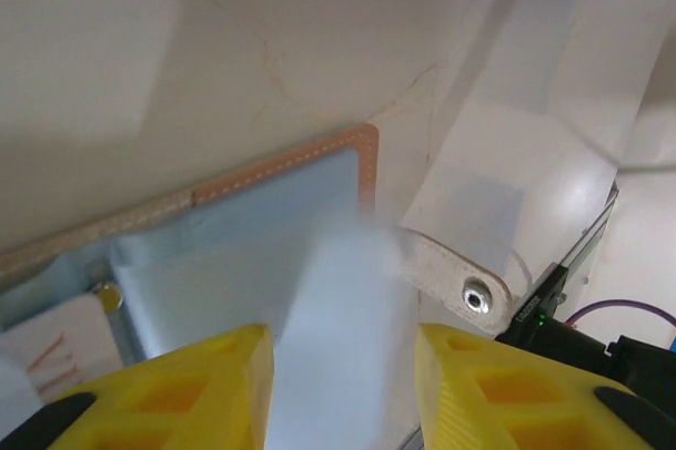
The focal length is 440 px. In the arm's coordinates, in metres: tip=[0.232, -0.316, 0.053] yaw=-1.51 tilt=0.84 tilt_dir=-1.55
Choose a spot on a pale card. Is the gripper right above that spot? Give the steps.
Pale card: at (44, 353)
Spot straight below the gripper: (244, 277)
Error right in the picture ~ -0.045 m
Error up in the picture ~ 0.016 m, after correcting for the viewing angle (in raw pixels, the point is below the landing spot)
Picture right, in the arm's axes = (cos(yaw), sin(yaw)) = (cos(-1.51), sin(-1.51)) = (0.061, -0.998)
Picture up, in the arm's axes = (-sin(yaw), cos(yaw)) = (0.998, 0.061)
Move = error right * picture right + error up * picture up = -0.045 * (0.061, -0.998) + 0.016 * (0.998, 0.061) = (0.013, 0.046) m
New position = tip + move = (0.232, -0.316) + (0.013, 0.046) = (0.245, -0.270) m
Distance to move = sqrt(0.013**2 + 0.046**2) = 0.048 m
Lined up (within 0.02 m)? 0.048 >= 0.02, so no
